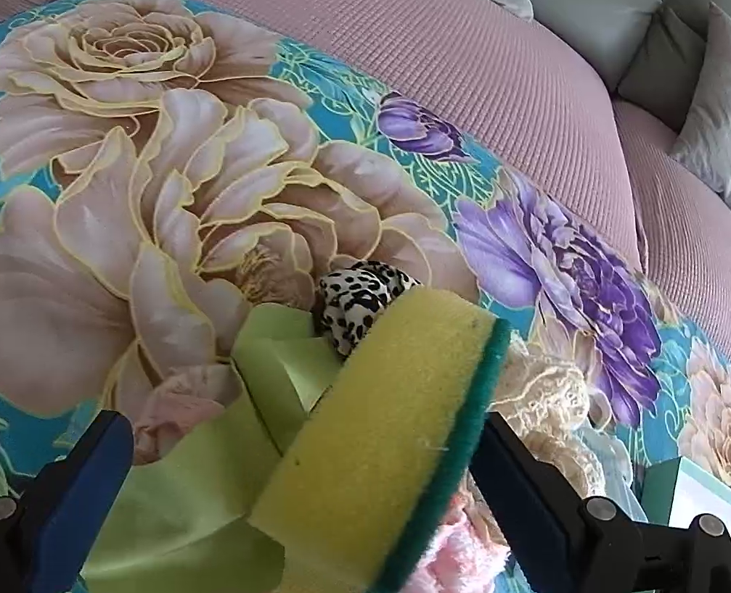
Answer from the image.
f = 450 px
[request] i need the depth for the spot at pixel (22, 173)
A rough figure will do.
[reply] around 0.17 metres
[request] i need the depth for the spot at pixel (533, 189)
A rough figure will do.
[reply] around 0.33 metres
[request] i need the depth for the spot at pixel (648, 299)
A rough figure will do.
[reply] around 0.32 metres
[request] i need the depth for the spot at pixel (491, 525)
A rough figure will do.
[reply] around 0.16 metres
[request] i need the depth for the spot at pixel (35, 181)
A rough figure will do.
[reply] around 0.17 metres
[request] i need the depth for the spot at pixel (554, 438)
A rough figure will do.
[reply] around 0.17 metres
